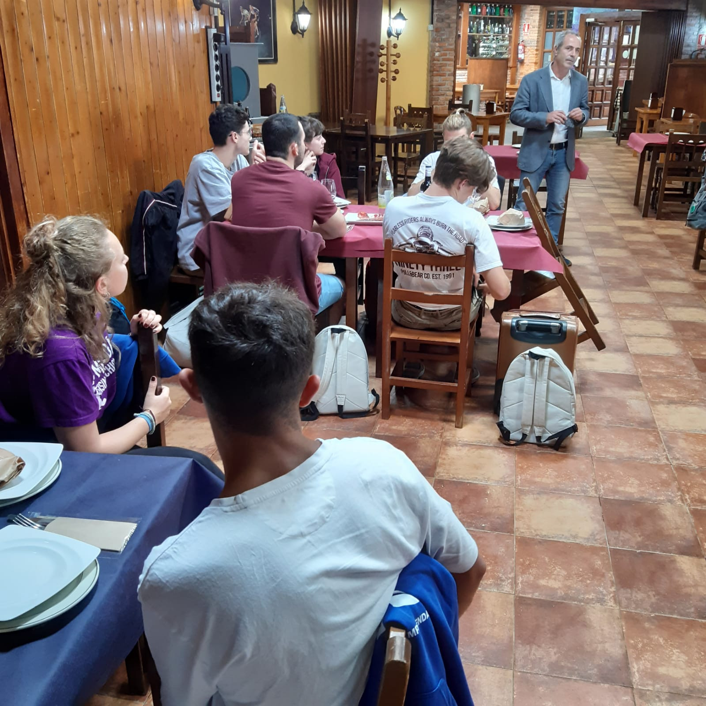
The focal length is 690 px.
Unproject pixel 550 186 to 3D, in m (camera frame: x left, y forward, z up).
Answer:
(-1.48, 5.14, 1.24)

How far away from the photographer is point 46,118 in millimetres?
3049

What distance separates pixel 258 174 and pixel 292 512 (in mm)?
2472

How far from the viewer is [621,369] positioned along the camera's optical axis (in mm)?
3615

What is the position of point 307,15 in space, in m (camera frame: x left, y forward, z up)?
(0.58, 8.70, 4.27)

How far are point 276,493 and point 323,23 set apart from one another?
380 inches

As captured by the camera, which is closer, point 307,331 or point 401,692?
point 401,692

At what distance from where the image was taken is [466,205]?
351 cm

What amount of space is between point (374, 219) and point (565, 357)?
1253 millimetres

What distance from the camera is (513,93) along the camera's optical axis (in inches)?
586

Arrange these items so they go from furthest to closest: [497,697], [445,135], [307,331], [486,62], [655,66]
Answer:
[486,62]
[655,66]
[445,135]
[497,697]
[307,331]

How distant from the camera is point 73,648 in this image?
1011mm

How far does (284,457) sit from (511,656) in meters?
1.26

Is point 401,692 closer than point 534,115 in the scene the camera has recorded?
Yes

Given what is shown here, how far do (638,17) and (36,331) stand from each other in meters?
16.1

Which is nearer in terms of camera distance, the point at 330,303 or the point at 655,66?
the point at 330,303

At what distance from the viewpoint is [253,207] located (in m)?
3.07

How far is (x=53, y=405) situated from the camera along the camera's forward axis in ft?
5.07

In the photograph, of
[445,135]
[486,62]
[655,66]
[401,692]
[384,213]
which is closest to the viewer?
[401,692]

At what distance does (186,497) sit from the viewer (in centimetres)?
143

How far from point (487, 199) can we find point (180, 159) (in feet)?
6.61

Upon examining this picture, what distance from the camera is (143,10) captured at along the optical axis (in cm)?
383

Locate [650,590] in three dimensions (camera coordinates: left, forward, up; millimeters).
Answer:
(-894, 2066, -714)
